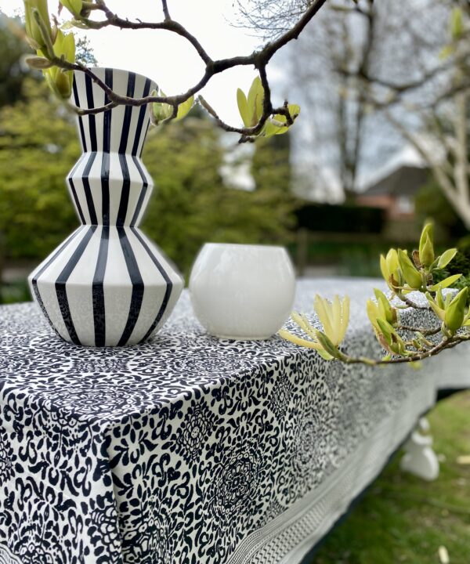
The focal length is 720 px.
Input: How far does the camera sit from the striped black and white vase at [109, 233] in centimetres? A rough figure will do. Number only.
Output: 73
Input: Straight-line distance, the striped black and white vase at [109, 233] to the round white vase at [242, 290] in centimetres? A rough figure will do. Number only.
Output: 15
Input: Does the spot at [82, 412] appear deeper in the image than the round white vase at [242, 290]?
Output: No.
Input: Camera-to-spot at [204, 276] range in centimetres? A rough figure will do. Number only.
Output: 76
